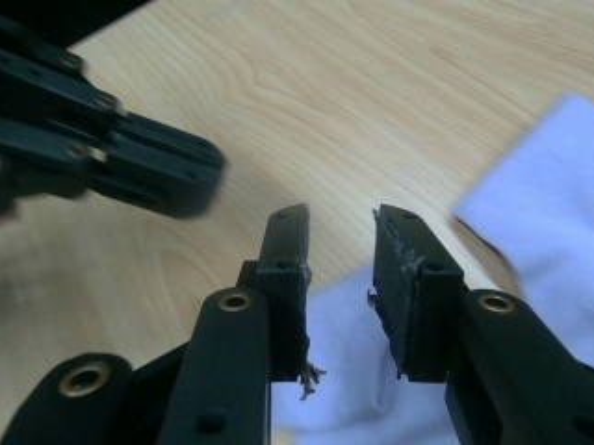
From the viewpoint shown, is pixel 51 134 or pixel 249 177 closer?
pixel 51 134

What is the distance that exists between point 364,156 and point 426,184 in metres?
0.04

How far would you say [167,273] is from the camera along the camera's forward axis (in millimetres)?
223

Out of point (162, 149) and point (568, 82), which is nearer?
point (162, 149)

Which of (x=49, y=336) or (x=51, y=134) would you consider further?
(x=49, y=336)

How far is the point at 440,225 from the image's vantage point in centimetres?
20.5

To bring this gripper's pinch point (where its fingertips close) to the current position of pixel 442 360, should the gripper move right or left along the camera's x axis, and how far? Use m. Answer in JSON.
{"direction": "right", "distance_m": 0.018}

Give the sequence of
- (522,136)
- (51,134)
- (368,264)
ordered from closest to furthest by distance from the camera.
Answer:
(51,134), (368,264), (522,136)

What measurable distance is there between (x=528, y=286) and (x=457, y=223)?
46 millimetres

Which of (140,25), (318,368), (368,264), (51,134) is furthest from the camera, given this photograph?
(140,25)

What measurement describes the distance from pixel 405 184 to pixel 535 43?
14.1cm

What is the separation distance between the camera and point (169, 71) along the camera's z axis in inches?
12.96

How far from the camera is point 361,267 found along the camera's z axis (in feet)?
0.65

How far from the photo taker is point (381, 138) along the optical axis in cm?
24.5

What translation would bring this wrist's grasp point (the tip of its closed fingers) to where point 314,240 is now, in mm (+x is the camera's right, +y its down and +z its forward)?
(-1, 1, 104)

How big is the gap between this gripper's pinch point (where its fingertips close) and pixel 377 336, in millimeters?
83

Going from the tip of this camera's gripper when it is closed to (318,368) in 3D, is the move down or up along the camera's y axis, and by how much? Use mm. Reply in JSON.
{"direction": "down", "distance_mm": 56}

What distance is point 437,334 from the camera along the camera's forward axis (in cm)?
7.5

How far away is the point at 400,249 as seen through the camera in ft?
0.27

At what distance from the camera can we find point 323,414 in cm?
16.8

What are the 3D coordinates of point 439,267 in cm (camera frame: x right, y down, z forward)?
(2.7, 0.8, 7.5)

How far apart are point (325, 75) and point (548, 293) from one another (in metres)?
0.20

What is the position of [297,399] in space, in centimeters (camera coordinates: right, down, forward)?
(0.1, 7.7, 17.3)

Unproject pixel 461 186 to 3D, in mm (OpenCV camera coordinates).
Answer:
(88, -19, 215)

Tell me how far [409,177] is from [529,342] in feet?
0.57

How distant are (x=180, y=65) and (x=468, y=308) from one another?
12.69 inches

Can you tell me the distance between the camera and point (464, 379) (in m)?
0.07
